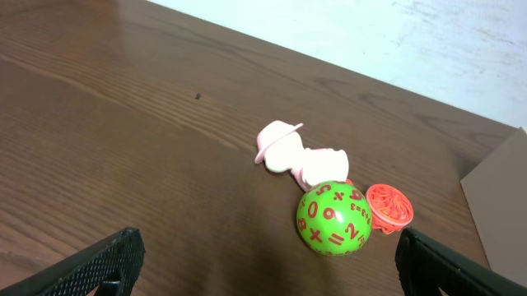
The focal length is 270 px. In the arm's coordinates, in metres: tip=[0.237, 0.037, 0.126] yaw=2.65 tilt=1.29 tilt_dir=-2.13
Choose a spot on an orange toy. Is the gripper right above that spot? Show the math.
Orange toy: at (392, 210)
Where the gripper would land: below the picture
Error right in the picture ≈ 0.163 m
Error up in the picture ≈ 0.115 m
Picture right, in the arm's axes = (cos(yaw), sin(yaw)) = (cos(2.65), sin(2.65)) = (-0.882, 0.472)
Picture up, in the arm's axes = (-sin(yaw), cos(yaw)) = (-0.472, -0.882)
Move = error right × picture right + error up × picture up = 0.163 × (-0.882, 0.472) + 0.115 × (-0.472, -0.882) = (-0.198, -0.024) m
Goal = tip + move = (0.237, 0.037) + (-0.198, -0.024) = (0.039, 0.013) m
Distance to move = √((-0.198)² + (-0.024)²) = 0.199 m
Lined up (within 0.02 m)? 0.199 ≥ 0.02, so no
